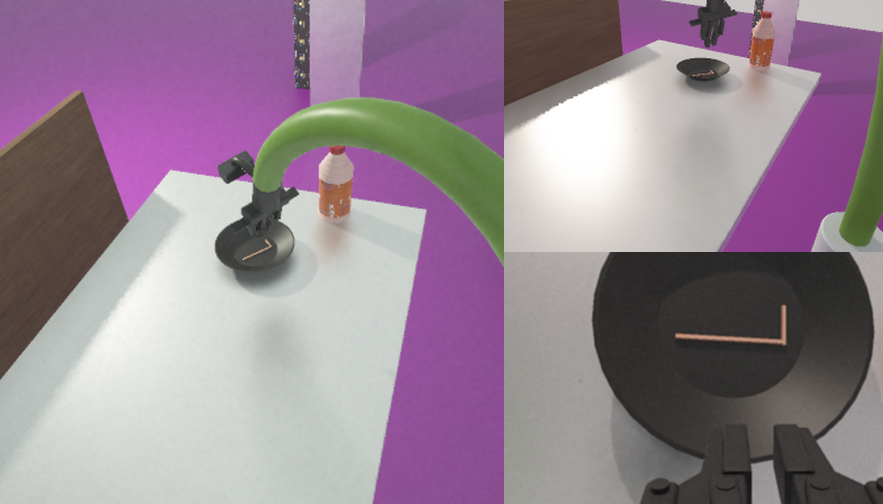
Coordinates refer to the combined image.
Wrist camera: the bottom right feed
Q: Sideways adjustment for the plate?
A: 0.007m left
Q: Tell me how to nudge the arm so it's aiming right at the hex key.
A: 0.001m left; 0.005m up
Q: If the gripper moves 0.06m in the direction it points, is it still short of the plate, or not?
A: yes
